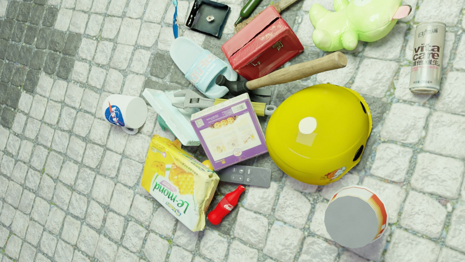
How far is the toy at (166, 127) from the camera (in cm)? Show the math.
Edge pixels: (157, 117), (180, 147)
Actual size ≈ 10.2 cm
Size in pixels = √((180 - 157)² + (147 - 117)²) = 38 px
Focal length ≈ 330 px
Distance from the camera = focal length · actual size / size in pixels = 330 · 10.2 / 38 = 88.6 cm
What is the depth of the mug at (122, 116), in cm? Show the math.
Edge pixels: (102, 111), (147, 111)
Actual size ≈ 13.3 cm
Size in pixels = 147 - 102 = 45 px
Distance from the camera = focal length · actual size / size in pixels = 330 · 13.3 / 45 = 97.5 cm
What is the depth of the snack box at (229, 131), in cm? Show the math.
Edge pixels: (201, 144), (259, 121)
Actual size ≈ 14.6 cm
Size in pixels = √((259 - 201)² + (144 - 121)²) = 62 px
Distance from the camera = focal length · actual size / size in pixels = 330 · 14.6 / 62 = 77.7 cm
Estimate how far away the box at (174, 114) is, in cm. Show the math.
Edge pixels: (145, 88), (200, 144)
Actual size ≈ 20.2 cm
Size in pixels = √((200 - 145)² + (144 - 88)²) = 78 px
Distance from the camera = focal length · actual size / size in pixels = 330 · 20.2 / 78 = 85.5 cm
